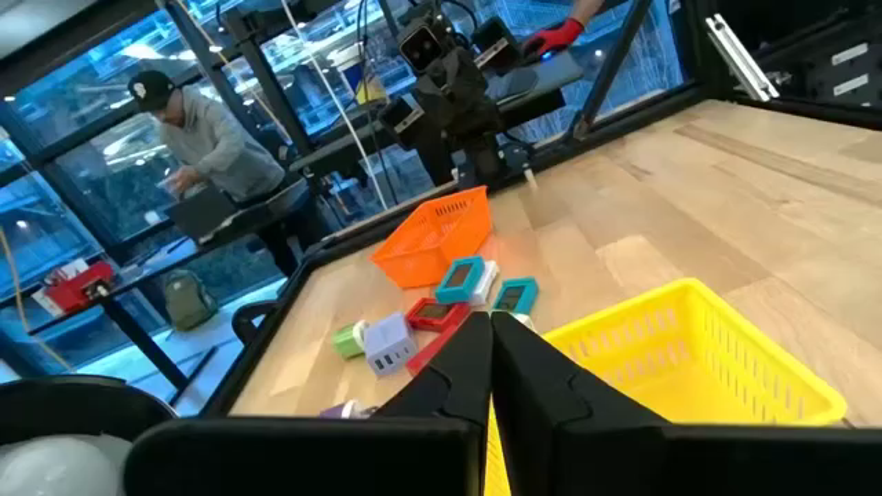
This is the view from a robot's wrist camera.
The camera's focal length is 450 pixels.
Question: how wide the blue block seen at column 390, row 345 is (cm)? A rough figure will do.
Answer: approximately 5 cm

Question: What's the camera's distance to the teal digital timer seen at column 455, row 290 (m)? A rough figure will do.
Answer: approximately 0.44 m

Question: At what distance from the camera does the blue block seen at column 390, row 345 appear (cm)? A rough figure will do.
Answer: approximately 41 cm

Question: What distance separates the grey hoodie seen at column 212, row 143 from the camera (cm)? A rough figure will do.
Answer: approximately 209 cm

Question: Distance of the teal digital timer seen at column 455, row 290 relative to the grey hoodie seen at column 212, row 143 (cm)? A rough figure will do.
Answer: approximately 206 cm

